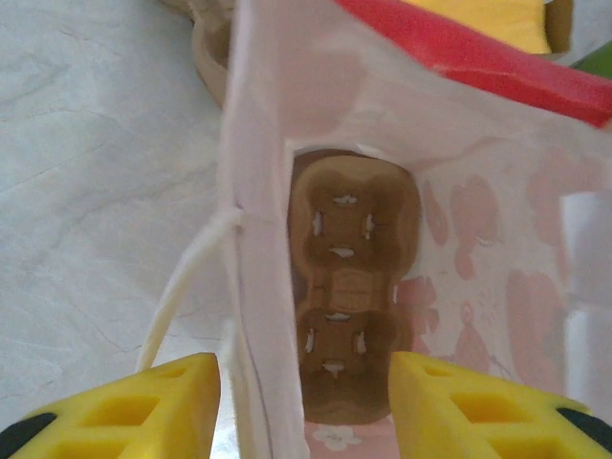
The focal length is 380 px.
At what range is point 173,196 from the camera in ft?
1.043

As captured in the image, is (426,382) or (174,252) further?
(174,252)

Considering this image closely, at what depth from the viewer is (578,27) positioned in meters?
0.413

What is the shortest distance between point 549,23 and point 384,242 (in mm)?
276

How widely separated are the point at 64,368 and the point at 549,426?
0.340 metres

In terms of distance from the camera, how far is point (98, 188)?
30.5cm

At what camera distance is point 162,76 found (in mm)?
318

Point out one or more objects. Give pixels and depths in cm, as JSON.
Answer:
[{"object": "brown pulp cup carrier", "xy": [349, 286], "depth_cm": 29.7}]

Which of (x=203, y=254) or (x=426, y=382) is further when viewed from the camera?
(x=203, y=254)

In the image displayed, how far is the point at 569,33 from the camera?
0.339 metres

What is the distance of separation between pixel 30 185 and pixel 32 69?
0.306 feet

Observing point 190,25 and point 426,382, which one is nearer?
point 426,382

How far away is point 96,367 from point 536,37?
0.480m

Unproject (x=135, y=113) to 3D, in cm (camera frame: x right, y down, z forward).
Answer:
(-13.8, -9.8, 31.2)

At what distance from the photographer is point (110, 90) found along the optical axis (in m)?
0.309

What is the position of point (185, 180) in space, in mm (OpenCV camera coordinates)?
(-98, -43, 320)

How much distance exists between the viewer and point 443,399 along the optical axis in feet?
0.218

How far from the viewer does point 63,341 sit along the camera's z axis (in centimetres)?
29.8
